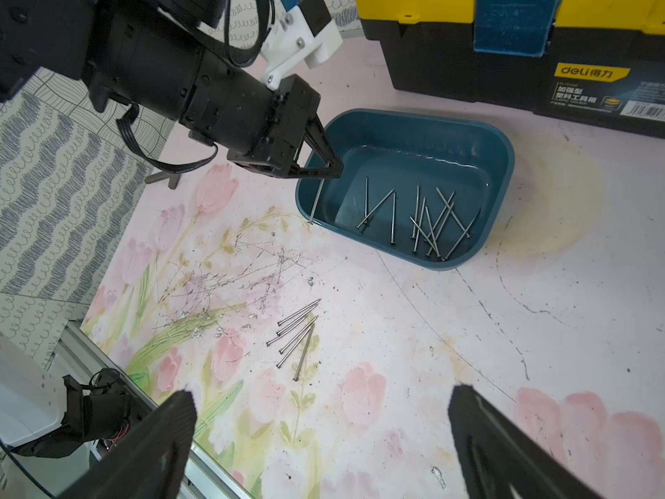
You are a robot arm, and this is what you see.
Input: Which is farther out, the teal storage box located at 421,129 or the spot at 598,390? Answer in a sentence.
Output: That would be the teal storage box located at 421,129.
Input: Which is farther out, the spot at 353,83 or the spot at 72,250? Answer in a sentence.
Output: That would be the spot at 72,250.
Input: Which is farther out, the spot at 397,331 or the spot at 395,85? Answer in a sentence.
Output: That would be the spot at 395,85.
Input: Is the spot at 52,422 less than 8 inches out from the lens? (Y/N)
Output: N
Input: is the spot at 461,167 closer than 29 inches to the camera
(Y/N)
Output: Y
